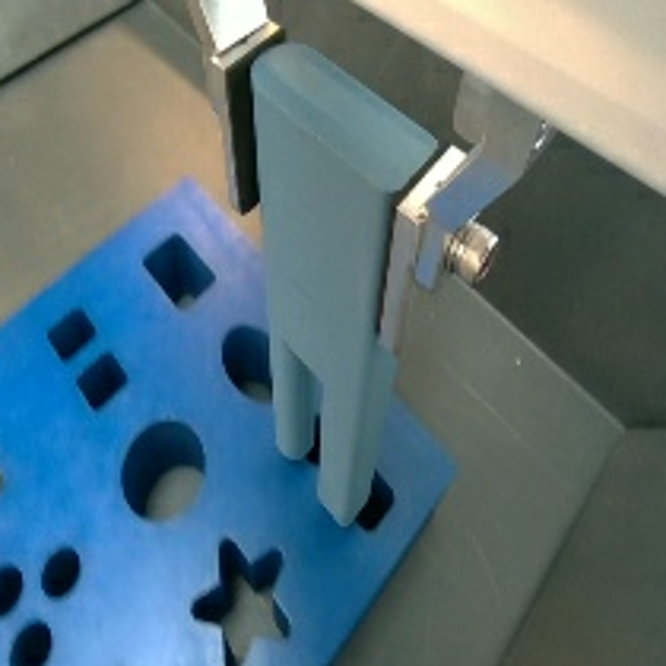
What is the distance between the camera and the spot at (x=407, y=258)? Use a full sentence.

The spot at (x=407, y=258) is at a depth of 0.118 m.

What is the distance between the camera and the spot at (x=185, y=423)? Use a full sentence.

The spot at (x=185, y=423) is at a depth of 0.265 m.

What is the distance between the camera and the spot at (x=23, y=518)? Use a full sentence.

The spot at (x=23, y=518) is at a depth of 0.235 m.

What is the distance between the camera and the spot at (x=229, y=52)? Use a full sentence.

The spot at (x=229, y=52) is at a depth of 0.128 m.

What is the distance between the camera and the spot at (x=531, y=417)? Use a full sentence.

The spot at (x=531, y=417) is at a depth of 0.343 m.

